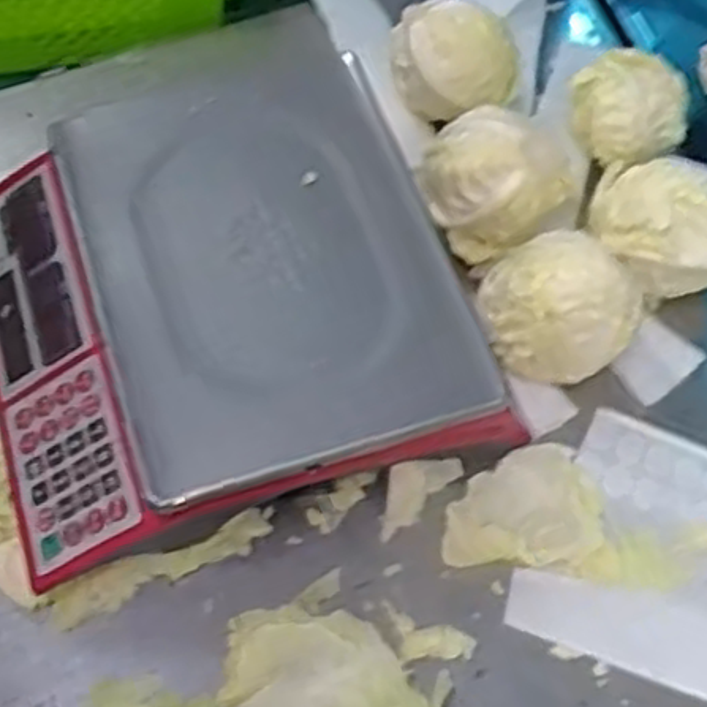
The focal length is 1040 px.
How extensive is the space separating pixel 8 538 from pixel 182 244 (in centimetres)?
21.3

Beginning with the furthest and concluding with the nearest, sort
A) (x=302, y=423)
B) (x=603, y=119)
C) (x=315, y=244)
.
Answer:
(x=603, y=119)
(x=315, y=244)
(x=302, y=423)

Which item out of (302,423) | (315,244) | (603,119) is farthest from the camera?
(603,119)

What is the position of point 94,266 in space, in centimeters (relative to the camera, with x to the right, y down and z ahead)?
(-16.3, -5.5, 65.0)

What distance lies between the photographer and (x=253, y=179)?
2.160 ft

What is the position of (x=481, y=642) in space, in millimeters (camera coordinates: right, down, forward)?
(78, 176, 632)

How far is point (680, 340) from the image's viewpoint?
2.439 feet

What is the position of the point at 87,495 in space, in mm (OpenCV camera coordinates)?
(-156, 84, 603)

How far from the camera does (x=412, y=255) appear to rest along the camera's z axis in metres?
0.67

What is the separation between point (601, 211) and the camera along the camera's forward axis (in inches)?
29.23

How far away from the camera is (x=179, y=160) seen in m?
0.67

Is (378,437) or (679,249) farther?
(679,249)

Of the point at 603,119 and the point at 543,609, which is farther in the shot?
the point at 603,119

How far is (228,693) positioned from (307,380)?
0.608 feet

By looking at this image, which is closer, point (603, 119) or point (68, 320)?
point (68, 320)

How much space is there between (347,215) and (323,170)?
3.5 centimetres

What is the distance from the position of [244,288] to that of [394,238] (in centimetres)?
11.2

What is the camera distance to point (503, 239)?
2.416ft

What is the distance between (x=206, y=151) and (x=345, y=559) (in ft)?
0.91

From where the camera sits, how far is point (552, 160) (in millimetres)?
693

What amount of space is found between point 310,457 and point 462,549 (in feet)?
0.43

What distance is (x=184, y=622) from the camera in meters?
0.62

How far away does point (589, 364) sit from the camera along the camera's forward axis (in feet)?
2.26
